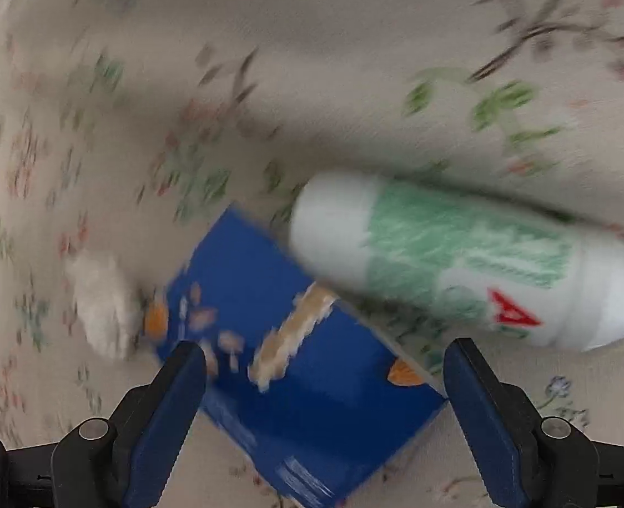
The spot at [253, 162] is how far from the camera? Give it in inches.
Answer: The distance from the camera to the spot at [253, 162] is 5.1 inches.
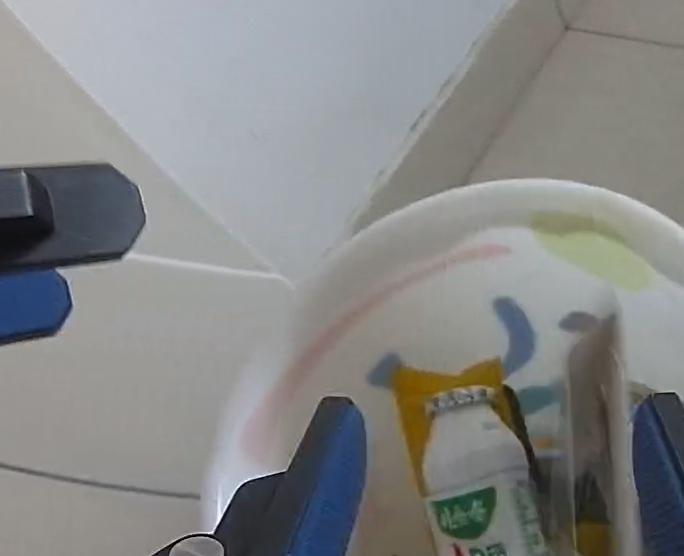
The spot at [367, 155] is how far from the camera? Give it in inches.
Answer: The distance from the camera to the spot at [367, 155] is 22.1 inches.
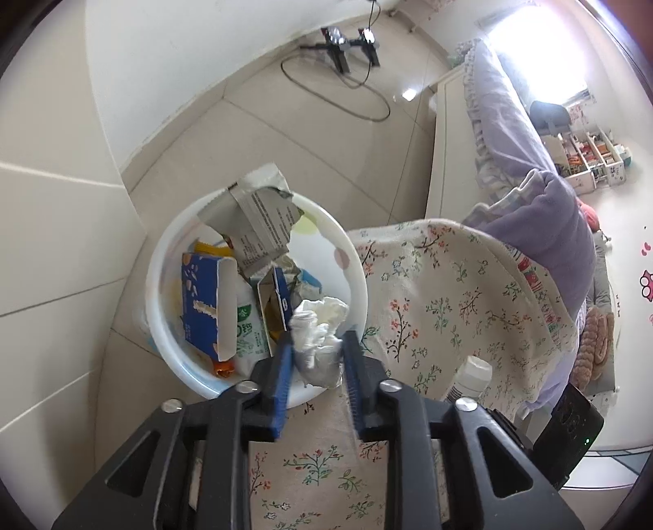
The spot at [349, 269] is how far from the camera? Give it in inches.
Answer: The distance from the camera to the spot at [349, 269] is 9.0 inches.
